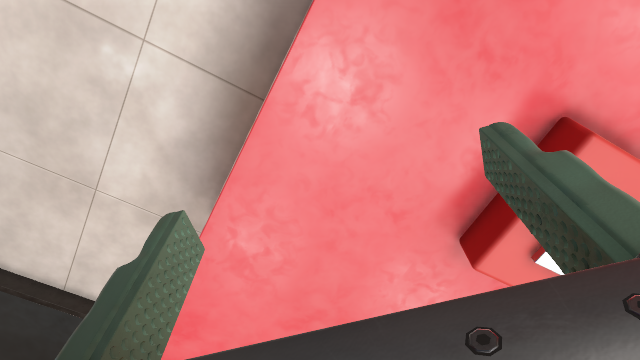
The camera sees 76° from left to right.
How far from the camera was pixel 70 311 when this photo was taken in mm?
1681

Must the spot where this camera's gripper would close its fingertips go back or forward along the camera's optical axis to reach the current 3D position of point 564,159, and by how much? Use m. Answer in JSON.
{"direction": "back", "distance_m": 0.045}

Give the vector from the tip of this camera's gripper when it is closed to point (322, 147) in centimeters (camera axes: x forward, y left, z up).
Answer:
(37.9, 0.1, 4.7)

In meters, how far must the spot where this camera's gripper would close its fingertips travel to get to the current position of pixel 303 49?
0.36

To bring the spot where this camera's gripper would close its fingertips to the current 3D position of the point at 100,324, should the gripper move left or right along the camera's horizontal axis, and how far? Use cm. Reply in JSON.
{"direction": "left", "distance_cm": 6.1}

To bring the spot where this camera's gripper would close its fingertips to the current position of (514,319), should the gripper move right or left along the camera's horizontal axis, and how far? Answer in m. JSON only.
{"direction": "right", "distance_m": 0.023}

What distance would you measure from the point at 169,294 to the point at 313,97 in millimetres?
398

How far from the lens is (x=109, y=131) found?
4.615 ft

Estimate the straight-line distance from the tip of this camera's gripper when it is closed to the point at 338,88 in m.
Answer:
0.36

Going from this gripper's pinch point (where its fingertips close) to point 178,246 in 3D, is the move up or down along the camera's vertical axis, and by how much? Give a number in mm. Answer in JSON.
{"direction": "down", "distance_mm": 18}

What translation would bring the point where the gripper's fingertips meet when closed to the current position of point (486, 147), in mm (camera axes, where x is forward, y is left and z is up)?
(-15, -52, 16)

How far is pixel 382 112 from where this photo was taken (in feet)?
1.67

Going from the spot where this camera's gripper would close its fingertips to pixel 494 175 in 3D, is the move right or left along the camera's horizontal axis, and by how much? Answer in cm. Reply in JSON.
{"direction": "right", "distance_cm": 5.3}

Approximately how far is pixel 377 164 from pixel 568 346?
0.50 metres

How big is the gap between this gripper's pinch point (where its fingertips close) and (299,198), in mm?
416

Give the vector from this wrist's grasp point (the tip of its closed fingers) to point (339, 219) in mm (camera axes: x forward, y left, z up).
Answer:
(430, -24, -52)

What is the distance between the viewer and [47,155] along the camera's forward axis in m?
1.45

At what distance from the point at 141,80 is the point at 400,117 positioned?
3.577 ft

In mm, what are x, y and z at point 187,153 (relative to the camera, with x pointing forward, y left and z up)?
(1447, 471, 94)

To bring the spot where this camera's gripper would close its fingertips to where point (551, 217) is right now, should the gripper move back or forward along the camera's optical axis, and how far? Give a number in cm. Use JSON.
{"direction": "back", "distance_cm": 5.3}
